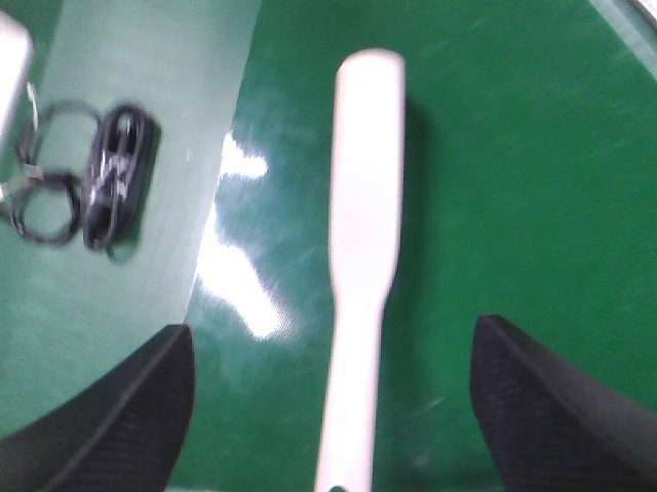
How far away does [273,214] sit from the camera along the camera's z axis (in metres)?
0.337

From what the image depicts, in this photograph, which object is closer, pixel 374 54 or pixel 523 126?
pixel 374 54

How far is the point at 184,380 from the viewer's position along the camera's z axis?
0.120 meters

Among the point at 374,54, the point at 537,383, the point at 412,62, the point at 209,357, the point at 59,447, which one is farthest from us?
the point at 412,62

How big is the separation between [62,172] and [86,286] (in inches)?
3.30

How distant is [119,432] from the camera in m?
0.092

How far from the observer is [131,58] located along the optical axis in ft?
1.214

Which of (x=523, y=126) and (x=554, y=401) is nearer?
(x=554, y=401)

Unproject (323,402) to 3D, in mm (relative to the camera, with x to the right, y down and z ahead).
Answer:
(-4, 107, 313)

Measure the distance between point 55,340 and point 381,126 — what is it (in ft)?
0.821

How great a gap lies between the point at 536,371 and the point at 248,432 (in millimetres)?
251

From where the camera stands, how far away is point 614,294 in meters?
0.310

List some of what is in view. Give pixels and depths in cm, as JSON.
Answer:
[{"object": "broom", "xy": [364, 185], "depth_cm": 27.7}]

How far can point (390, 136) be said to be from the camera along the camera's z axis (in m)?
0.281

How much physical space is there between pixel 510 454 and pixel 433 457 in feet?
0.682

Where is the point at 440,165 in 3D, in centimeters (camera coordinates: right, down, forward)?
(7.3, -4.2, 33.4)

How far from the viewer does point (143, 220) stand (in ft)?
1.131

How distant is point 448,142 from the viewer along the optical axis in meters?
0.337
